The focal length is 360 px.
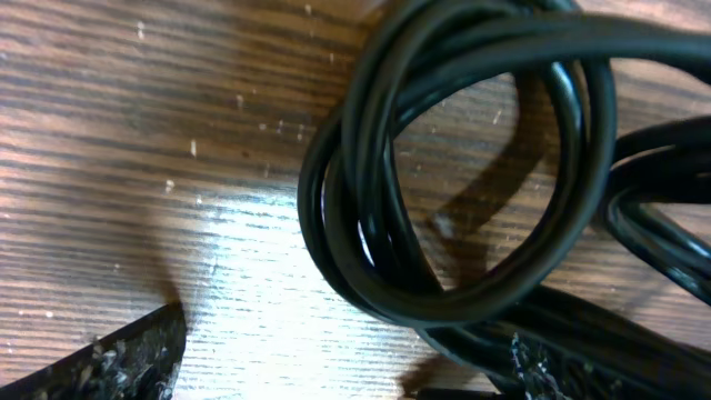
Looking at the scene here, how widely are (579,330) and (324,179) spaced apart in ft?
0.22

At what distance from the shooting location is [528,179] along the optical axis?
0.281ft

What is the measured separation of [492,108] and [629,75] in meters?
0.03

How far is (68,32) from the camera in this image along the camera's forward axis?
6.4 centimetres

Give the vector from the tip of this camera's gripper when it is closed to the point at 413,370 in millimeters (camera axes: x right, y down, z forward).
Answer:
(19, 20, 19)

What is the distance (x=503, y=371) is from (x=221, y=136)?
9.2cm

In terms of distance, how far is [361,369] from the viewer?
11.2 cm

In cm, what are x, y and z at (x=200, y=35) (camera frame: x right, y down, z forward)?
(-2.9, -3.0, 6.6)

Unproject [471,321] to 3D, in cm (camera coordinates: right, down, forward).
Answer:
(2.5, 2.6, 7.7)

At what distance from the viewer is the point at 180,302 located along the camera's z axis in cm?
9.4

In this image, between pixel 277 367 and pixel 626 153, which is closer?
pixel 626 153

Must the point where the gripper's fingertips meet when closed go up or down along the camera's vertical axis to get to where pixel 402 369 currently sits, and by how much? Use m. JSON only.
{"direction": "down", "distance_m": 0.020}

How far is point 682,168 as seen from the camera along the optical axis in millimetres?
72

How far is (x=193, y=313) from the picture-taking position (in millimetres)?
96

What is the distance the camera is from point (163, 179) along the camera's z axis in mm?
78

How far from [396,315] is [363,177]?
0.03m

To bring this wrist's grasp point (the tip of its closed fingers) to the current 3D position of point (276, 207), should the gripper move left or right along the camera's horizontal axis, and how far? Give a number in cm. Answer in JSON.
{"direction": "left", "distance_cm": 1.8}

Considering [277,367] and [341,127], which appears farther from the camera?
[277,367]

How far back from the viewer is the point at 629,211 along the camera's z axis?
0.282ft

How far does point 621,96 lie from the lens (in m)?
0.08

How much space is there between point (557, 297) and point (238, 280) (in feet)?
0.27

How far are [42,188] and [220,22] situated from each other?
0.175ft

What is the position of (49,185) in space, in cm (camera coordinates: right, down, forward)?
(-6.6, -0.3, 7.7)

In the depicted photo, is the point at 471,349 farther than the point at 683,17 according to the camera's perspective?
Yes

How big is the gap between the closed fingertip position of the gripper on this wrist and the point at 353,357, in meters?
0.02
